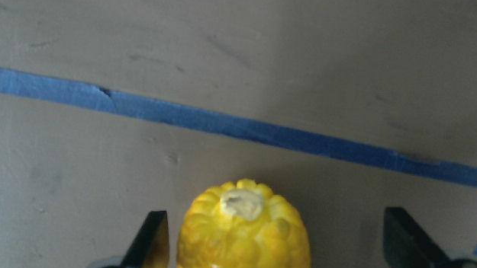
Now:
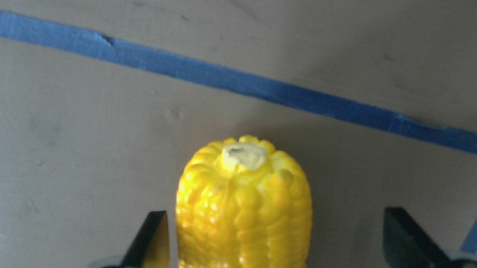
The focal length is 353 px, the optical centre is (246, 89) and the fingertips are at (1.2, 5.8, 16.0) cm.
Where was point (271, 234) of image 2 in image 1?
out of view
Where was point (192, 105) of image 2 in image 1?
[190, 150]
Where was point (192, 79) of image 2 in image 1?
[189, 125]
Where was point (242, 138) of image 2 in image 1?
[239, 182]
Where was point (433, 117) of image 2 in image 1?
[428, 153]
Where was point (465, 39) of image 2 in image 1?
[455, 77]
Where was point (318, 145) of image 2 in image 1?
[315, 183]
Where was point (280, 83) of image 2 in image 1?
[275, 126]
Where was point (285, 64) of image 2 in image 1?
[280, 108]
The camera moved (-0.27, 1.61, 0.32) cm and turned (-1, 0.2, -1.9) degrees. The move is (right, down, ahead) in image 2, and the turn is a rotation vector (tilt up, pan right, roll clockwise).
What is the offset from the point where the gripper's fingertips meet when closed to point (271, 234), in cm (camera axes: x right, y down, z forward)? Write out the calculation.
Same point in image 1: out of view, so can't triangulate
Depth by eye: about 11.8 cm
Right of the camera = (x - centre x) * depth / focal length = (271 - 246) * 11.8 / 353 = 0.8 cm
Down from the camera = (y - centre y) * depth / focal length = (234 - 89) * 11.8 / 353 = 4.8 cm
Offset = (right, down, depth) - fingertips = (0.8, 4.8, 11.8) - (1.2, 5.8, 16.0) = (-0.4, -1.0, -4.2) cm
Between the fingers? maybe
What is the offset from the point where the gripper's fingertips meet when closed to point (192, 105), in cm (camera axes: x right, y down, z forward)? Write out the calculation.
Same point in image 1: (190, 150)
Lens distortion: small
Without the rotation = (190, 150) rotated by (1, -0.2, 1.9) degrees = (187, 142)
Shift in y = 142 - 105 = 37 px
Pixels from centre = 142 - 89 = 53 px
Depth = (focal length * move down - pixels from centre * move ahead) / shift = (353 * 1.61 - 53 * 0.32) / 37 = (568.33 - 16.96) / 37 = 551.37 / 37 = 14.9 cm
Right of the camera = (x - centre x) * depth / focal length = (192 - 246) * 14.9 / 353 = -2.3 cm
Down from the camera = (y - centre y) * depth / focal length = (105 - 89) * 14.9 / 353 = 0.7 cm
Offset = (right, down, depth) - fingertips = (-2.3, 0.7, 14.9) - (1.2, 5.8, 16.0) = (-3.5, -5.1, -1.1) cm
Between the fingers? no
